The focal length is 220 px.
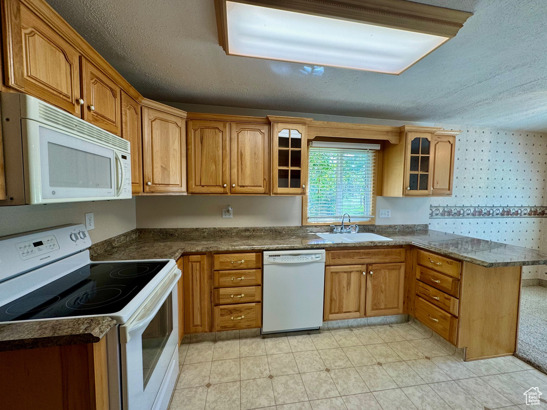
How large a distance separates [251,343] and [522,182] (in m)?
4.35

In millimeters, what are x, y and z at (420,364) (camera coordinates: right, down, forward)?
(1221, 1323, 1822)

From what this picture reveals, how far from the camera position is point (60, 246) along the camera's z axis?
4.16ft

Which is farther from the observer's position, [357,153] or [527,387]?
[357,153]

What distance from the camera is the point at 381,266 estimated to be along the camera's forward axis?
229cm

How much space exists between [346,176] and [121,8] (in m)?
2.49

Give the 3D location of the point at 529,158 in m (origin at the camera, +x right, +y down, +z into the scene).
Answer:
(3.73, -0.68, 3.20)

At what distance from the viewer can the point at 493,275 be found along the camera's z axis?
185 centimetres

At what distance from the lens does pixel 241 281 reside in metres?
2.05

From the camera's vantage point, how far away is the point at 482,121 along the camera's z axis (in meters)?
2.86

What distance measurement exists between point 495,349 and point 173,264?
278cm

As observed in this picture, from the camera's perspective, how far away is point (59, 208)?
4.55ft

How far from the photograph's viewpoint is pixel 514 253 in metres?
1.77

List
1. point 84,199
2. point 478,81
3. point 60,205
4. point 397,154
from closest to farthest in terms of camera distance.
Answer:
point 84,199, point 60,205, point 478,81, point 397,154

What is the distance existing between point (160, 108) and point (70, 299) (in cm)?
157

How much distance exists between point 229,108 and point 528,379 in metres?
3.51

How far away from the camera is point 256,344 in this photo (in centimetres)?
205

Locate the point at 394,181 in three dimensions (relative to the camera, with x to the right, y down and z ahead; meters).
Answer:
(1.45, -0.29, 2.64)

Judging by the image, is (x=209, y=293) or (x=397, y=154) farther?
(x=397, y=154)

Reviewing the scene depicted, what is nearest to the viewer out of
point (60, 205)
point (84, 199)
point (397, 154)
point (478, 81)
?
point (84, 199)

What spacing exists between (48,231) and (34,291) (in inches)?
12.9

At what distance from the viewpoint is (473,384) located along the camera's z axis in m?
1.64

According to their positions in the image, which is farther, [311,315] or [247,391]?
[311,315]
